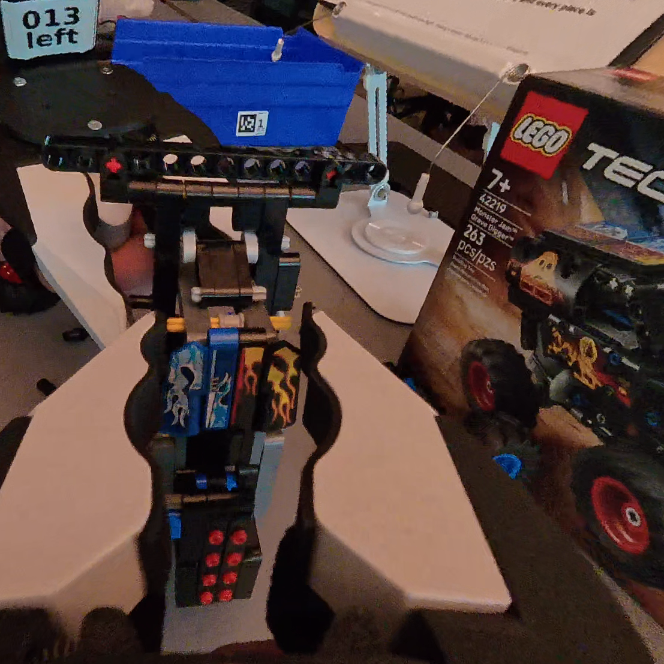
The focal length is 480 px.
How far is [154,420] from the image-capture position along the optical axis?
0.099 metres

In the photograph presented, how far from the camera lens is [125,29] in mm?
648

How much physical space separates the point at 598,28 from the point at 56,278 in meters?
0.324

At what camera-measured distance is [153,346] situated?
110 millimetres

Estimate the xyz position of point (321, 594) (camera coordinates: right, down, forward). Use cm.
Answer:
(-0.3, 4.1, 7.4)

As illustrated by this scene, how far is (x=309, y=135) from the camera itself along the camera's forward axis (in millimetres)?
677

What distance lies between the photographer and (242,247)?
0.142m

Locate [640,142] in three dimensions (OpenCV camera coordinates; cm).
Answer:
(11.3, -7.2, 22.3)

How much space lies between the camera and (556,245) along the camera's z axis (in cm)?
25.5

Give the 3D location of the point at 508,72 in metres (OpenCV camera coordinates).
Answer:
(0.094, -0.150, 0.321)

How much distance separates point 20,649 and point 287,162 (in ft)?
0.395

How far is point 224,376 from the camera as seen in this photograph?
12.9cm

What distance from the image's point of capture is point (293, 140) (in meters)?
0.670

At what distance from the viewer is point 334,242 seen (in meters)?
0.485
